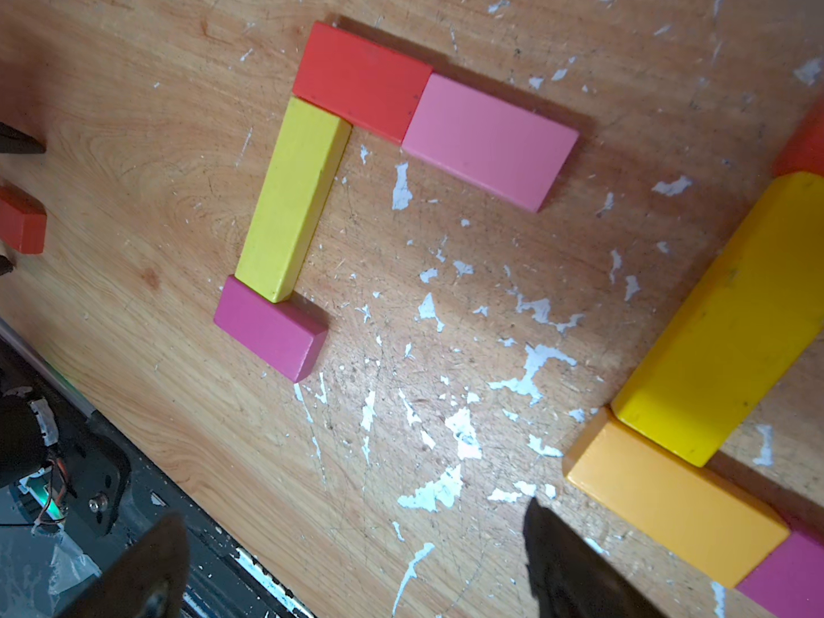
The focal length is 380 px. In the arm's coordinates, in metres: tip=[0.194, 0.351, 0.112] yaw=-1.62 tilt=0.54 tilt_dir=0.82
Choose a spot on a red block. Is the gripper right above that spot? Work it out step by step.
Red block: pixel (355, 77)
Spot straight below the gripper: (444, 401)
Error right in the image ≈ -0.039 m
Error up in the image ≈ 0.135 m
Image right, in the arm's axes = (cos(yaw), sin(yaw)) = (cos(-1.62), sin(-1.62)) = (-0.049, -0.999)
Image up, in the arm's axes = (-sin(yaw), cos(yaw)) = (0.999, -0.049)
Move = error right × image right + error up × image up = -0.039 × (-0.049, -0.999) + 0.135 × (0.999, -0.049) = (0.137, 0.032) m
New position = tip + move = (0.194, 0.351) + (0.137, 0.032) = (0.331, 0.383) m
Distance to move = √(0.137² + 0.032²) = 0.141 m
Lined up (within 0.02 m)? 0.141 ≥ 0.02, so no
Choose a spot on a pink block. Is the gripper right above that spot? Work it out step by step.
Pink block: pixel (499, 146)
Spot straight below the gripper: (444, 401)
Error right in the image ≈ 0.022 m
Error up in the image ≈ 0.103 m
Image right, in the arm's axes = (cos(yaw), sin(yaw)) = (cos(-1.62), sin(-1.62)) = (-0.049, -0.999)
Image up, in the arm's axes = (-sin(yaw), cos(yaw)) = (0.999, -0.049)
Move = error right × image right + error up × image up = 0.022 × (-0.049, -0.999) + 0.103 × (0.999, -0.049) = (0.102, -0.027) m
New position = tip + move = (0.194, 0.351) + (0.102, -0.027) = (0.296, 0.324) m
Distance to move = √(0.102² + (-0.027)²) = 0.106 m
Lined up (within 0.02 m)? 0.106 ≥ 0.02, so no
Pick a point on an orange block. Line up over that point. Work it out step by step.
Orange block: pixel (719, 528)
Spot straight below the gripper: (444, 401)
Error right in the image ≈ 0.099 m
Error up in the image ≈ -0.023 m
Image right, in the arm's axes = (cos(yaw), sin(yaw)) = (cos(-1.62), sin(-1.62)) = (-0.049, -0.999)
Image up, in the arm's axes = (-sin(yaw), cos(yaw)) = (0.999, -0.049)
Move = error right × image right + error up × image up = 0.099 × (-0.049, -0.999) + (-0.023) × (0.999, -0.049) = (-0.028, -0.098) m
New position = tip + move = (0.194, 0.351) + (-0.028, -0.098) = (0.166, 0.253) m
Distance to move = √((-0.028)² + (-0.098)²) = 0.102 m
Already lined up (within 0.02 m)? 0.102 ≥ 0.02, so no
